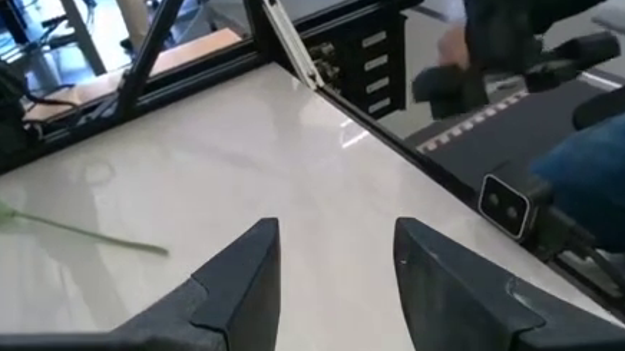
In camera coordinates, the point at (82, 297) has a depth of 0.40m.
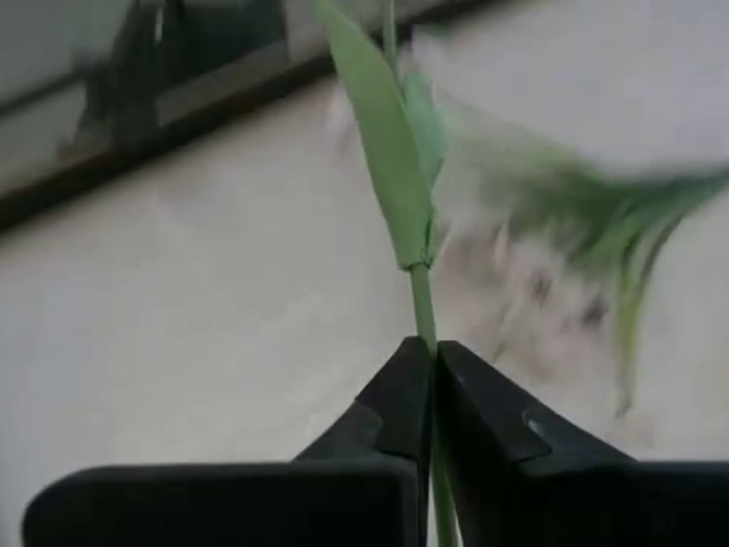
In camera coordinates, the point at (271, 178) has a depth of 0.31m.
